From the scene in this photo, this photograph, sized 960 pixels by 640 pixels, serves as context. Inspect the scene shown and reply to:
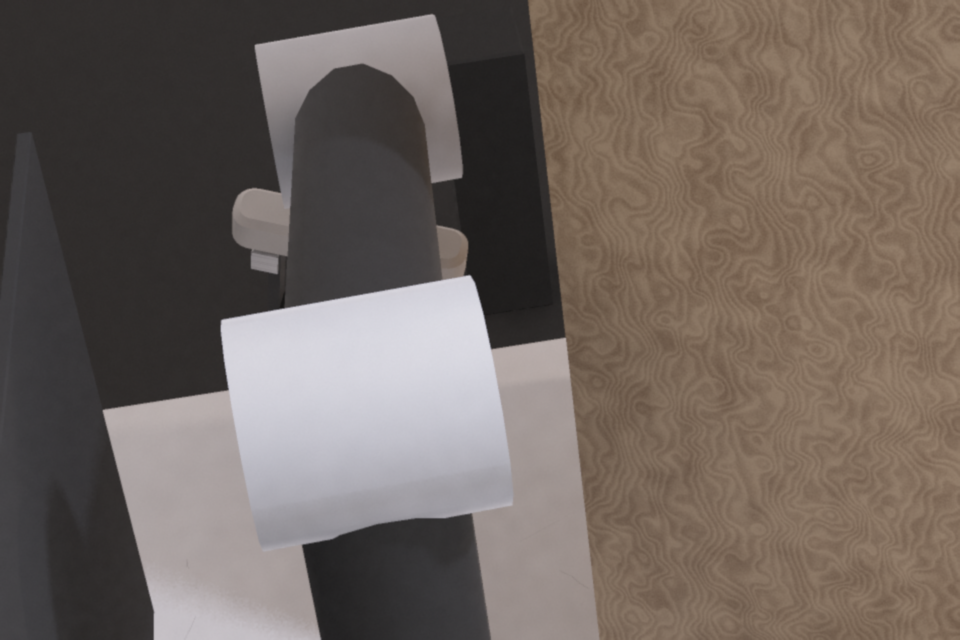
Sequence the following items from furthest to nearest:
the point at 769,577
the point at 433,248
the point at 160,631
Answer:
1. the point at 160,631
2. the point at 769,577
3. the point at 433,248

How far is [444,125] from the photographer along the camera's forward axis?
4.714ft

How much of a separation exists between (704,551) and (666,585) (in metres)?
0.04

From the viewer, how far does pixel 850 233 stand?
1.18 meters

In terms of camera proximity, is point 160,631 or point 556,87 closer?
point 556,87

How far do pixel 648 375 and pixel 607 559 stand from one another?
0.15 meters

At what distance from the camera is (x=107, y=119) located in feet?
13.44

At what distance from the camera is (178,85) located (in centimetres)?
416.8

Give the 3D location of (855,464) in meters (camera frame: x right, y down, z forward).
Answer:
(0.201, 0.077, 1.268)

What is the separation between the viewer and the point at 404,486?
101.7cm

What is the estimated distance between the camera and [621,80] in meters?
1.19

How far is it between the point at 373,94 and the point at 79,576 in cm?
36.0

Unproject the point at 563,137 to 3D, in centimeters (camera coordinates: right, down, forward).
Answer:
(4.3, -9.4, 122.4)

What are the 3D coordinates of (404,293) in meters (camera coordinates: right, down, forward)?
(-0.033, -0.012, 1.043)

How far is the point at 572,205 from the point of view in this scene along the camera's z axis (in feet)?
4.09

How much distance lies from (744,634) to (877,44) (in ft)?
1.35

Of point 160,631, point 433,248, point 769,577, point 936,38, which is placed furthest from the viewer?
point 160,631

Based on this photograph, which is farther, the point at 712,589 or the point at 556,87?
the point at 712,589

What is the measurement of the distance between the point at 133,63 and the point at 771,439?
122.67 inches

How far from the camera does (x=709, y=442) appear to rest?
51.31 inches

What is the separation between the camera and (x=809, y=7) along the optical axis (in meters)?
1.12

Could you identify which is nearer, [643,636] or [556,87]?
[556,87]

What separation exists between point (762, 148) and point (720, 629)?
0.34 metres
